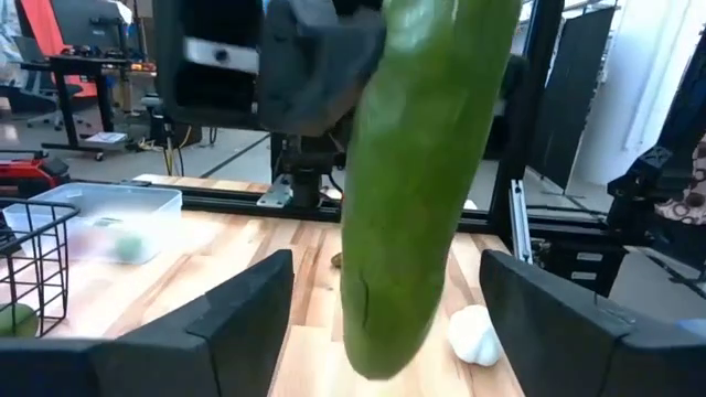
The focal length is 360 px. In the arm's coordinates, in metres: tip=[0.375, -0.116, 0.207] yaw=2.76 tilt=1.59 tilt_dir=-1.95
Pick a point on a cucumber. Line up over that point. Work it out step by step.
Cucumber: pixel (430, 94)
Where the gripper would land: (389, 264)
Error right in the picture ≈ 0.003 m
Error up in the picture ≈ 0.000 m
Picture right, in the arm's axes = (cos(yaw), sin(yaw)) = (cos(2.76), sin(2.76)) = (-0.928, 0.372)
Picture up, in the arm's axes = (-sin(yaw), cos(yaw)) = (-0.372, -0.928)
Move = error right · picture right + error up · picture up = 0.003 · (-0.928, 0.372) + 0.000 · (-0.372, -0.928) = (-0.003, 0.001) m
New position = tip + move = (0.375, -0.116) + (-0.003, 0.001) = (0.372, -0.115) m
Distance to move = √((-0.003)² + 0.001²) = 0.003 m
Lined up already (within 0.02 m)? 0.003 < 0.02, so yes
